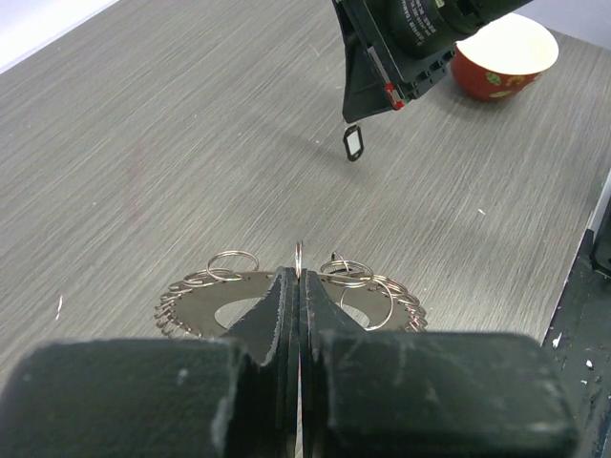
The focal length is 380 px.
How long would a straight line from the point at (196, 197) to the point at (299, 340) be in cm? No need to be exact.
34cm

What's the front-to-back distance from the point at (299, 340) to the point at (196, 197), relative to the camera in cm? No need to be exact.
31cm

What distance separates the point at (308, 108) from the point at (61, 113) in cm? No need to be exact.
30cm

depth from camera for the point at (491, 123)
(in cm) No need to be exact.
44cm

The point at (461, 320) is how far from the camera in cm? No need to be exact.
33cm

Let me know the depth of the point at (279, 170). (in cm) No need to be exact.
41cm

